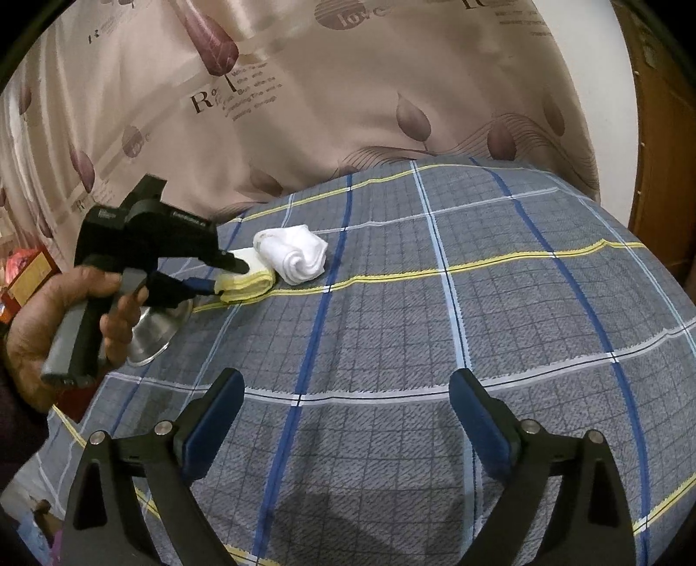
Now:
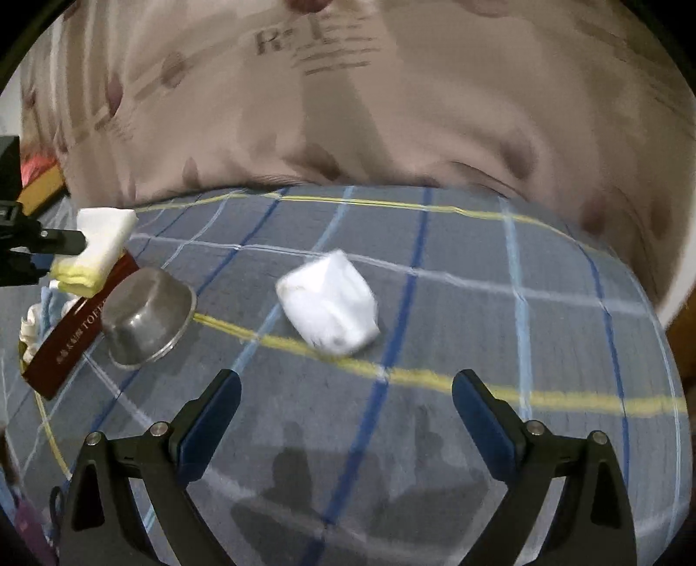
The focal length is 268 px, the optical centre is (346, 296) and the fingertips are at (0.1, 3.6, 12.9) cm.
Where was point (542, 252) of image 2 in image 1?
[448, 183]
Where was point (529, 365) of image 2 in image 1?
[443, 252]
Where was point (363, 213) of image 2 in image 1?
[304, 209]
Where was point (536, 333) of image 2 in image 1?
[448, 232]
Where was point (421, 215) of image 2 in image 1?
[347, 194]
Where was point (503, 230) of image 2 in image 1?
[413, 180]
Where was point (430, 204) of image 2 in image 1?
[353, 184]
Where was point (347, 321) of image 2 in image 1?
[305, 253]
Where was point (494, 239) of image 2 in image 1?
[406, 188]
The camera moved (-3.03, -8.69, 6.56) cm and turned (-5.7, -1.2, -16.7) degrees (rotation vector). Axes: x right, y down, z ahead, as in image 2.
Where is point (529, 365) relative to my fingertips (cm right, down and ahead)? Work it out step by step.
Same point in image 1: (443, 252)
Lens distortion: too large to triangulate
Depth ≈ 16.2 cm
Right of the camera ≈ 13.7 cm
Down from the camera ≈ 5.2 cm
From the fingertips = (right, down, depth) − fingertips = (13.7, 5.2, 16.2) − (0.1, 3.6, 12.9) = (13.6, 1.6, 3.3) cm
Between the fingers? no
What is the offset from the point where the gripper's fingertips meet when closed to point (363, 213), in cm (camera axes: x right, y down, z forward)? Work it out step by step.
Same point in image 1: (304, 209)
Lens distortion: too large to triangulate
Depth ≈ 32.1 cm
Right of the camera ≈ 2.1 cm
Down from the camera ≈ -10.3 cm
From the fingertips = (right, down, depth) − fingertips = (2.1, -10.3, 32.1) − (0.1, 3.6, 12.9) = (2.0, -13.9, 19.2) cm
Between the fingers? no
